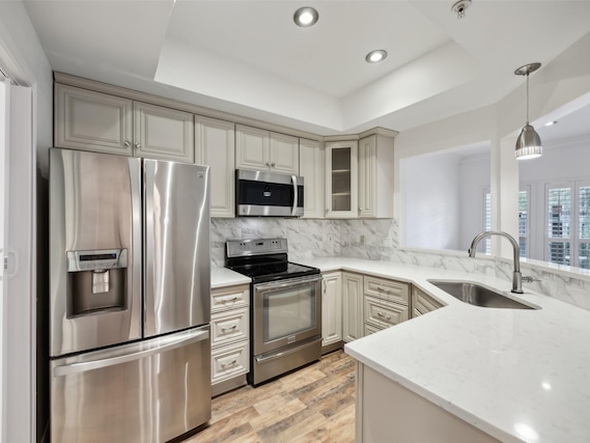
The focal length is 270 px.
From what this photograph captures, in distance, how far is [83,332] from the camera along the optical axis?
4.39ft

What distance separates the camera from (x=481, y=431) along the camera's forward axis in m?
0.67

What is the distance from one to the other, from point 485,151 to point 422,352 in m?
5.21

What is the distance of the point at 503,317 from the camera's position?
1307 millimetres

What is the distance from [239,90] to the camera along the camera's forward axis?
7.18ft

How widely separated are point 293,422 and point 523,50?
2.64 m

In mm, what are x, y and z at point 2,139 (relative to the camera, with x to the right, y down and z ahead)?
(-1287, -360, 1116)

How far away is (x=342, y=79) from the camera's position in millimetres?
2465

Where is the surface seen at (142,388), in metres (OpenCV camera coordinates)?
(-0.86, 0.94, 1.48)

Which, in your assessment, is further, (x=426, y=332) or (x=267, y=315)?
(x=267, y=315)

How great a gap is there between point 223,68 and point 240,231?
1.46 metres

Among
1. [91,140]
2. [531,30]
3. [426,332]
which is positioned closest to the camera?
[426,332]

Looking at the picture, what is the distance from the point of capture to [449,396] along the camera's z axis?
703 mm

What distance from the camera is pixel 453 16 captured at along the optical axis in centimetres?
135

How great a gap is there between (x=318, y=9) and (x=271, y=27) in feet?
1.09

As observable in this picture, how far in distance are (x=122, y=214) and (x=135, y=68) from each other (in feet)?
3.15

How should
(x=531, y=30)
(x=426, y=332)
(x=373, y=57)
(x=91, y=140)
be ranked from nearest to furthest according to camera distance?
1. (x=426, y=332)
2. (x=531, y=30)
3. (x=91, y=140)
4. (x=373, y=57)

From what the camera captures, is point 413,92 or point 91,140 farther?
point 413,92

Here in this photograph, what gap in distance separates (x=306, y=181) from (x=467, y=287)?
5.70ft

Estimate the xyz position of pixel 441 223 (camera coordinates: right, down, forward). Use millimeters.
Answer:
(2596, 38, 4979)

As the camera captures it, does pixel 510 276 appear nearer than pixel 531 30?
No

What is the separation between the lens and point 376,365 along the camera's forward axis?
855 millimetres

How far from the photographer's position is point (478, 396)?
0.70 m
